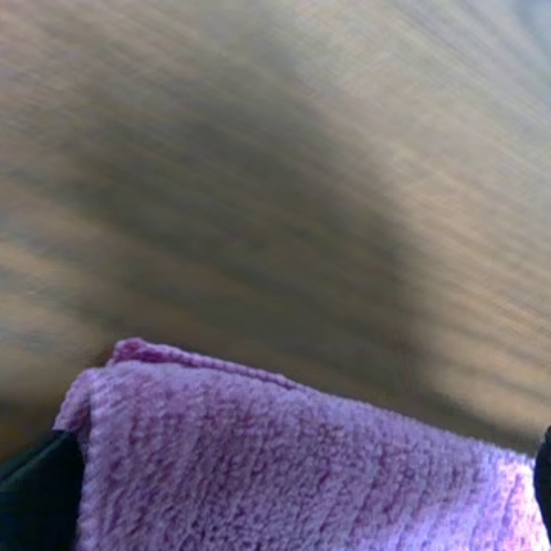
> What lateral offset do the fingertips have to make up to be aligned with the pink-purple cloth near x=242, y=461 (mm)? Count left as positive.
11
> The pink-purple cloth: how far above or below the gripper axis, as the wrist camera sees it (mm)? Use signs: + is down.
8
